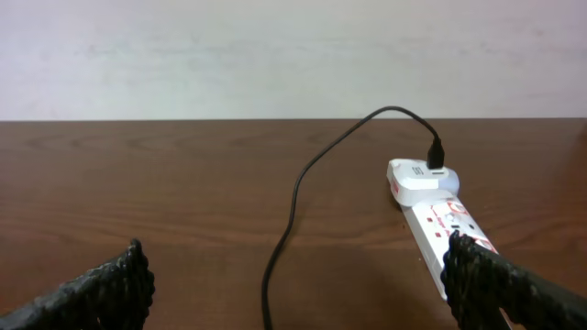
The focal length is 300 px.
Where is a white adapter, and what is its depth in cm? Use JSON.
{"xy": [425, 188], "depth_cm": 31.8}
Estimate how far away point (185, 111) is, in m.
0.616
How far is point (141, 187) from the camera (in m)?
0.422
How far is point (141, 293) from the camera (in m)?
0.090
